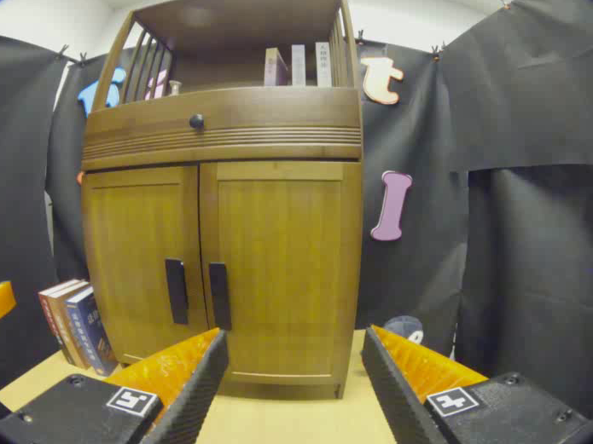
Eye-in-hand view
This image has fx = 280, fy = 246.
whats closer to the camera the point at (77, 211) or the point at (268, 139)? point at (268, 139)
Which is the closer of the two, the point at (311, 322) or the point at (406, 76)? point at (311, 322)
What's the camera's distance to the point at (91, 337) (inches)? 19.5
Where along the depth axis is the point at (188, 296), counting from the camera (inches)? 18.7
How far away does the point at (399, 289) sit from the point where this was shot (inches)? 40.3
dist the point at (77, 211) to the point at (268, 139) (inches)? 46.4
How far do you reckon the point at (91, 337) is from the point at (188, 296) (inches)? 14.2
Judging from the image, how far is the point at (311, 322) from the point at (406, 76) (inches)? 52.6
